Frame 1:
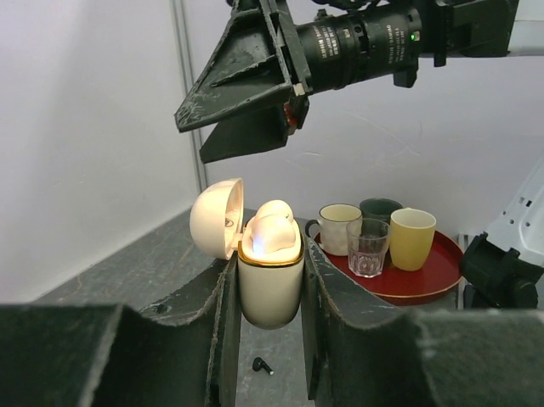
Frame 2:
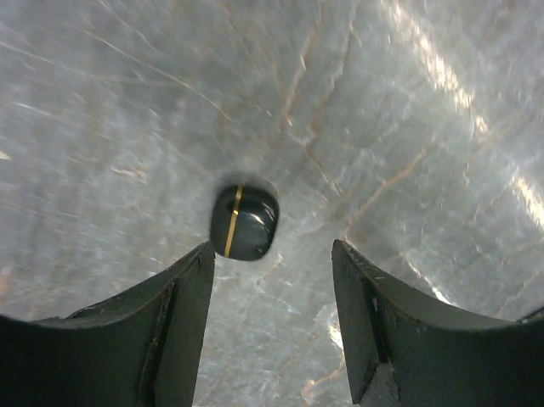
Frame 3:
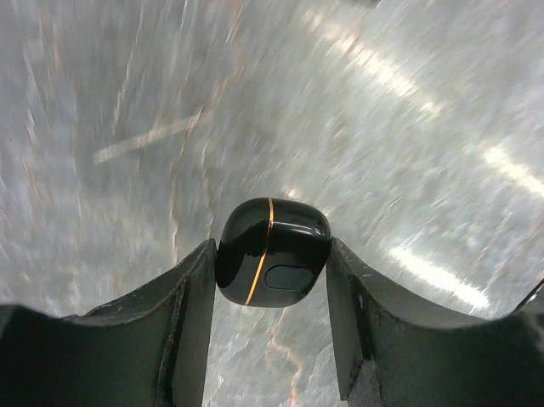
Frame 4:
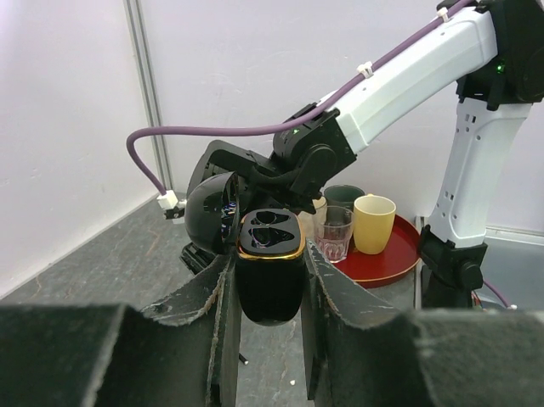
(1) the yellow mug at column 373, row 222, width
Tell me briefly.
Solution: 7.5 cm wide.
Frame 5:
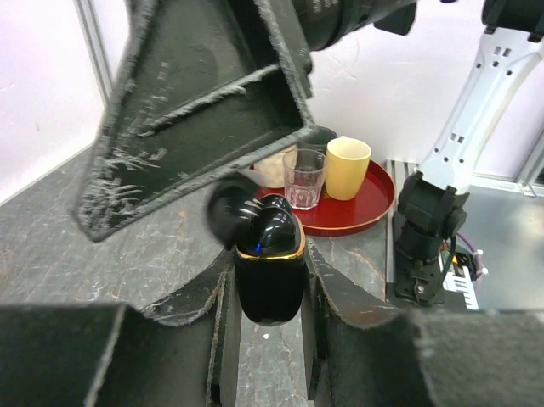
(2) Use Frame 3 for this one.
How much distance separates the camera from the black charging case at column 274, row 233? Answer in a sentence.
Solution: It's 12.3 cm away.
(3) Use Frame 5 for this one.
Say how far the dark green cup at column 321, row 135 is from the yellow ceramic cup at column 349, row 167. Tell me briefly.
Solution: 13.0 cm
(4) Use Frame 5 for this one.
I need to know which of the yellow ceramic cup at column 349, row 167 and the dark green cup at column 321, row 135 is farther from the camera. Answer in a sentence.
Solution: The more distant is the dark green cup.
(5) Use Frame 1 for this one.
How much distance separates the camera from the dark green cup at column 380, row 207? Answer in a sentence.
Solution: The depth is 71.4 cm.
